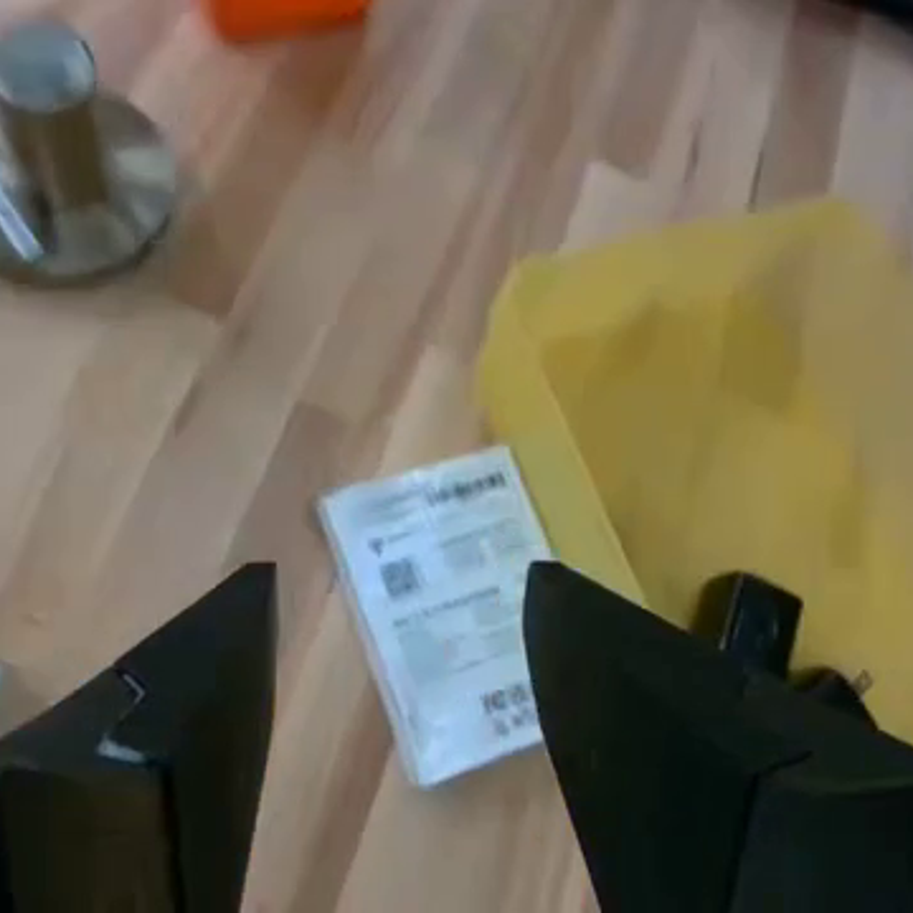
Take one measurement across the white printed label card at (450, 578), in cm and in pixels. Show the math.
True span ≈ 11.7 cm
Endpoints: (414, 470), (508, 754)
Apparent span = √((508 - 414)² + (754 - 470)²) = 299 px
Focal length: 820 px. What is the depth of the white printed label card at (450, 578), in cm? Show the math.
Depth = focal length · true span / apparent span = 820 · 11.7 / 299 = 32.1 cm
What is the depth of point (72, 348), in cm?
34.8
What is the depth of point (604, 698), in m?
0.080
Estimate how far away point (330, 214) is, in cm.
39.3
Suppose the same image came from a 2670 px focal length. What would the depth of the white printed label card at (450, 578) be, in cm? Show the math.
Depth = focal length · true span / apparent span = 2670 · 11.7 / 299 = 104.5 cm
